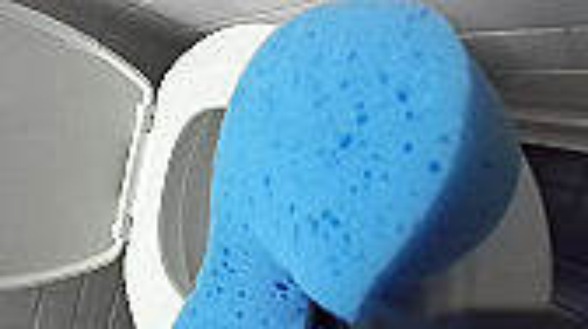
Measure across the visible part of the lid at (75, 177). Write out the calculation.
True size ≈ 34.0 cm
Opposite edges: (75, 33), (75, 274)
Size in the image = 274 − 33 = 241 px
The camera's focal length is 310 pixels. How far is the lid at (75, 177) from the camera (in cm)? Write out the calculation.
Distance = focal length × true size ÷ size in the image = 310 × 34.0 ÷ 241 = 43.7 cm
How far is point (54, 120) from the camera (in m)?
0.427
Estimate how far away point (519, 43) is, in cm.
23.9
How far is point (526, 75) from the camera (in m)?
0.277
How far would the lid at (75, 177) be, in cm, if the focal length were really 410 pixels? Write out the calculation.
Distance = focal length × true size ÷ size in the image = 410 × 34.0 ÷ 241 = 57.8 cm
